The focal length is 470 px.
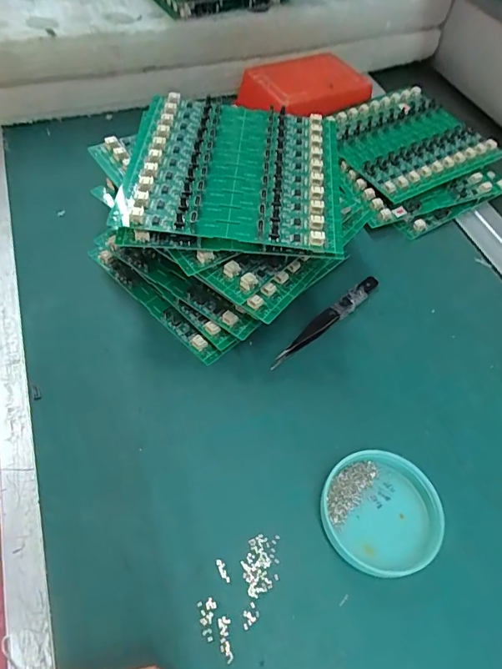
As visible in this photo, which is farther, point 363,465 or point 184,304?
point 184,304

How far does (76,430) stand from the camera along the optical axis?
10.93 inches

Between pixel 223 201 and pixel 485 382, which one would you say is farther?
pixel 485 382

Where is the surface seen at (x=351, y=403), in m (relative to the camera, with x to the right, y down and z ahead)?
(0.066, 0.045, 0.305)

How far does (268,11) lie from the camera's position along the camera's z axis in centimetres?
51.4

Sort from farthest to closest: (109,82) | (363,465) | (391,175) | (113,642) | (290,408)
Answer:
(109,82) → (391,175) → (290,408) → (363,465) → (113,642)

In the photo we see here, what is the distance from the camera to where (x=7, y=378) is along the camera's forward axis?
29.1 cm

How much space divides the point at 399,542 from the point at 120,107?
47.3cm

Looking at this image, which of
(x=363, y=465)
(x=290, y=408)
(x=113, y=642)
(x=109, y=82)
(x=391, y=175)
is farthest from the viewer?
(x=109, y=82)

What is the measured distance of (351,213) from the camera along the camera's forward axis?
343 mm

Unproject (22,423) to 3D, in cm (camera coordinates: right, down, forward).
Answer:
(-13.5, 5.2, 27.5)

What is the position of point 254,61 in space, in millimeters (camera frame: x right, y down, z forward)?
(4, -297, 508)

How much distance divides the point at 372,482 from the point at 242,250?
156mm

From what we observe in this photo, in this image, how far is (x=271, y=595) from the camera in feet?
0.776

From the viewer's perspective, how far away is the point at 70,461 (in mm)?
265

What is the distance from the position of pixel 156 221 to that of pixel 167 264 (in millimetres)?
63

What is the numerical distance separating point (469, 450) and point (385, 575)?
0.317 feet

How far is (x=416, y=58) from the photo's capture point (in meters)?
0.590

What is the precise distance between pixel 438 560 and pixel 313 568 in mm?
68

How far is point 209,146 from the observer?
31.7cm

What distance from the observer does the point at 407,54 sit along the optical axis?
0.583m

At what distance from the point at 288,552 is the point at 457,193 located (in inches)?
13.51

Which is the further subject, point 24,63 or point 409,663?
point 24,63
